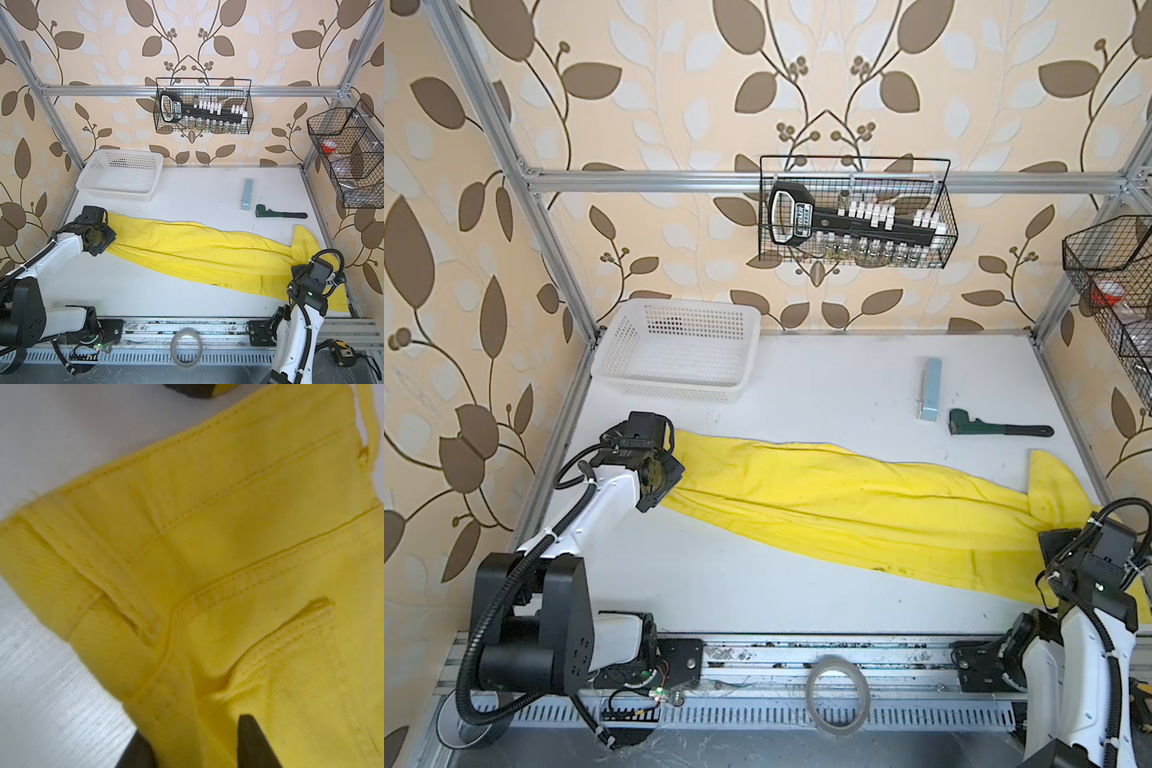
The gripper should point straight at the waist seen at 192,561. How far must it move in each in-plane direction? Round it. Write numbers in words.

Left by zero centimetres, up by three centimetres.

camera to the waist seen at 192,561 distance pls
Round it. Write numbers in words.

Fourteen centimetres.

